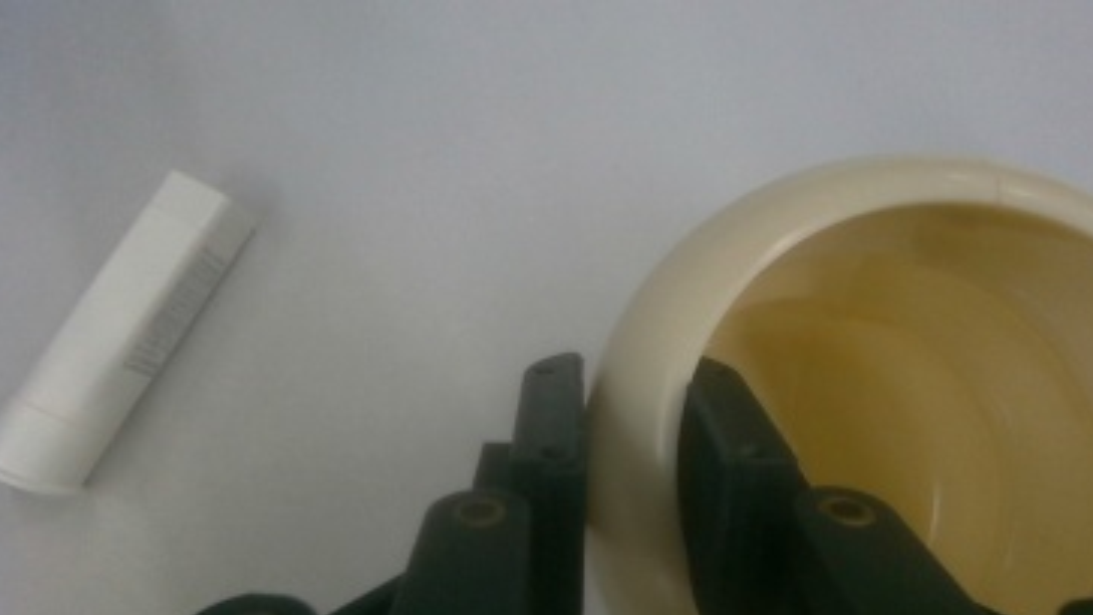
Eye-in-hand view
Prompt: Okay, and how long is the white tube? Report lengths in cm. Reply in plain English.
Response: Lengthwise, the white tube comes in at around 8.8 centimeters.

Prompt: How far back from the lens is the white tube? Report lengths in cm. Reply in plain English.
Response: The white tube has a depth from the camera of 16.9 centimeters.

